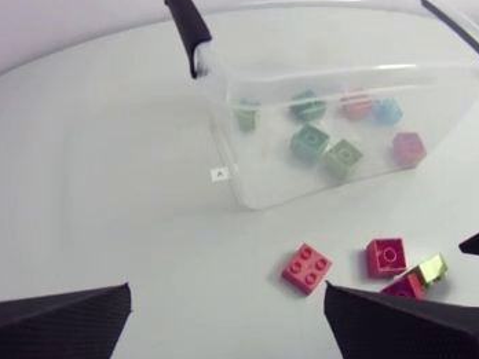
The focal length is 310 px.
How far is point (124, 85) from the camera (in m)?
0.408
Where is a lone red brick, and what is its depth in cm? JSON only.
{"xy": [307, 267], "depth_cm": 25.6}
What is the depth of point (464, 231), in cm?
28.1
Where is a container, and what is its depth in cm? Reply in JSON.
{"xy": [253, 180], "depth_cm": 25.0}
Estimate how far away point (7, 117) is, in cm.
40.5
